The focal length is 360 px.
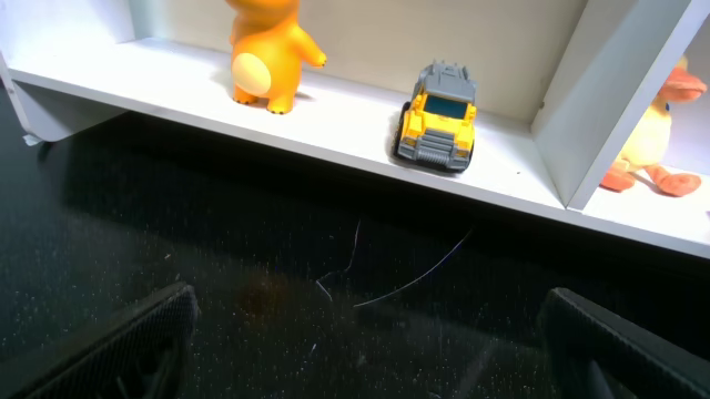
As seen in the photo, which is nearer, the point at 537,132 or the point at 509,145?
the point at 509,145

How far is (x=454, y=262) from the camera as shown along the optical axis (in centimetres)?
34.9

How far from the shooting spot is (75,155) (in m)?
0.400

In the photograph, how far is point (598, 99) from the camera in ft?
0.918

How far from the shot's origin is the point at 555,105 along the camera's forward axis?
368 millimetres

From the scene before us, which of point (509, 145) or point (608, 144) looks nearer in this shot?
point (608, 144)

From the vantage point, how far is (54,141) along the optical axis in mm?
418

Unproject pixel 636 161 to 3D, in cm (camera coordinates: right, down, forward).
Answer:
(25.7, -3.5, 31.7)

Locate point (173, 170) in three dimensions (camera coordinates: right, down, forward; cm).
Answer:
(-19.7, -3.4, 40.6)

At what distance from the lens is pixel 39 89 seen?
37.6 centimetres

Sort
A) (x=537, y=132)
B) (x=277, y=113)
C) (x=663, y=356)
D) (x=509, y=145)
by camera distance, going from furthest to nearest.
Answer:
(x=537, y=132), (x=509, y=145), (x=277, y=113), (x=663, y=356)

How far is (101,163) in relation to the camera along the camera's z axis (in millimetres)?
395

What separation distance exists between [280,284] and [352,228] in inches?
4.06

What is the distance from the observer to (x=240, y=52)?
315 millimetres

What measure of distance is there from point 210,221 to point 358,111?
18.8cm

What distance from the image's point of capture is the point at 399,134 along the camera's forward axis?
30.0 centimetres

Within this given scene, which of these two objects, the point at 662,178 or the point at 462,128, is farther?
the point at 662,178

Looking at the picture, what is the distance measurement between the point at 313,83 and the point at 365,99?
6.9 centimetres

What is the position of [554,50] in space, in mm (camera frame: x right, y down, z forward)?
(226, -164, 389)

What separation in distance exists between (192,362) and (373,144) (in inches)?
8.58

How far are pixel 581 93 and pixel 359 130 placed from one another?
0.197 meters

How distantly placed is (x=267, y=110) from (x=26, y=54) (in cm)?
25.2

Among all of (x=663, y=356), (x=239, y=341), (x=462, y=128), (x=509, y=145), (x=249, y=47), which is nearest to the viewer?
(x=663, y=356)
